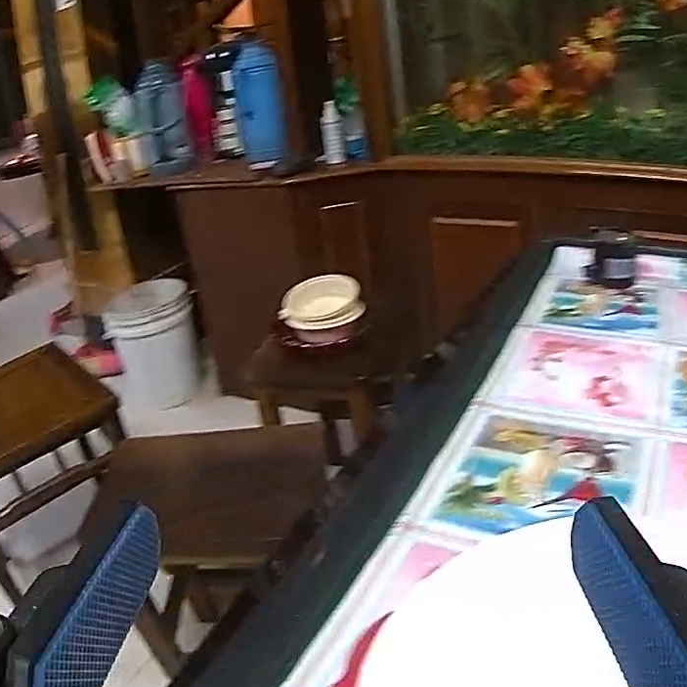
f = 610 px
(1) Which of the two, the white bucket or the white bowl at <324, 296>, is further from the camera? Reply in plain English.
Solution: The white bucket, I'd say.
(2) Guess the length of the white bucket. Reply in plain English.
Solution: Roughly 440 mm.
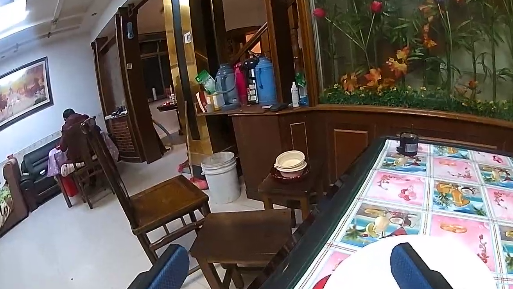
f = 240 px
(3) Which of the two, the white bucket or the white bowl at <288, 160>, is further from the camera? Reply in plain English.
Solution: The white bucket, I'd say.
